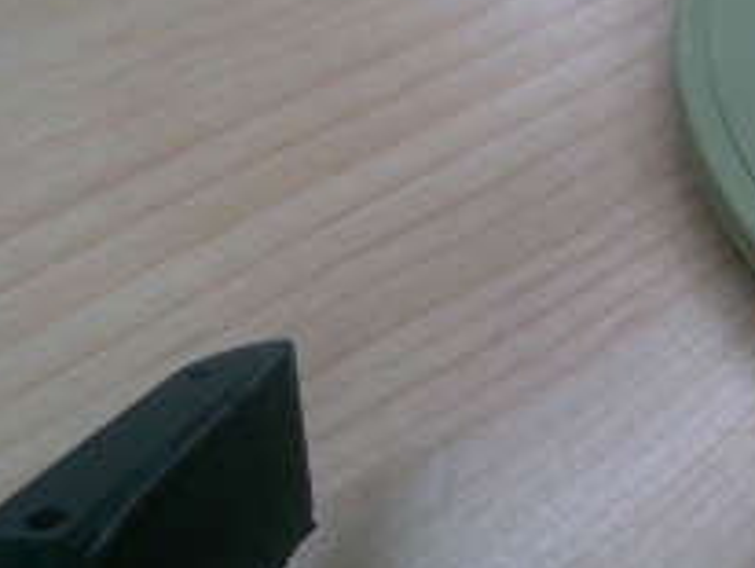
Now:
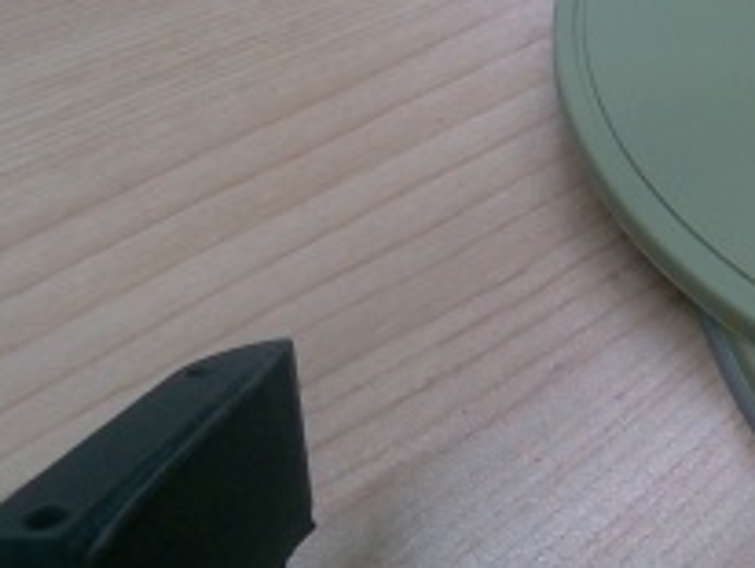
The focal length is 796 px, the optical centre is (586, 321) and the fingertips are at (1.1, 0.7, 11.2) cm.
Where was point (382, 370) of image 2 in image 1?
[449, 326]
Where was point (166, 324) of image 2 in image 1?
[230, 280]
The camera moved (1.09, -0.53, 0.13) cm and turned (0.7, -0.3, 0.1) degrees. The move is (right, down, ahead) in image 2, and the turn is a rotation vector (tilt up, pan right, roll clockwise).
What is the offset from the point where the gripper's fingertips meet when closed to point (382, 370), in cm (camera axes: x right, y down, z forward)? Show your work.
In image 1: (449, 326)
Lens distortion: small
Corrected for the turn = (449, 326) rotated by (-0.7, 0.3, -0.1) degrees = (453, 336)
Parallax in x = 453 - 382 = 71 px
Pixels from centre = 453 - 586 = -133 px
Depth = (focal length * move right - pixels from centre * move ahead) / parallax = (796 * 1.09 - (-133) * 0.13) / 71 = (867.64 - (-17.29)) / 71 = 884.93 / 71 = 12.5 cm
Right of the camera = (x - centre x) * depth / focal length = (382 - 586) * 12.5 / 796 = -3.2 cm
Down from the camera = (y - centre y) * depth / focal length = (370 - 321) * 12.5 / 796 = 0.8 cm
Offset = (right, down, depth) - fingertips = (-3.2, 0.8, 12.5) - (1.1, 0.7, 11.2) = (-4.3, 0.1, 1.3) cm
Would the fingertips close on that exact spot? maybe
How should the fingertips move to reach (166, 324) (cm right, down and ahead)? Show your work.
In image 1: (230, 280)
Lens distortion: small
Corrected for the turn = (230, 280) rotated by (-0.7, 0.3, -0.1) degrees = (235, 290)
Parallax in x = 235 - 166 = 69 px
Pixels from centre = 235 - 586 = -351 px
Depth = (focal length * move right - pixels from centre * move ahead) / parallax = (796 * 1.09 - (-351) * 0.13) / 69 = (867.64 - (-45.63)) / 69 = 913.27 / 69 = 13.2 cm
Right of the camera = (x - centre x) * depth / focal length = (166 - 586) * 13.2 / 796 = -7.0 cm
Down from the camera = (y - centre y) * depth / focal length = (324 - 321) * 13.2 / 796 = 0.0 cm
Offset = (right, down, depth) - fingertips = (-7.0, 0.0, 13.2) - (1.1, 0.7, 11.2) = (-8.1, -0.7, 2.0) cm
Would the fingertips close on that exact spot? no
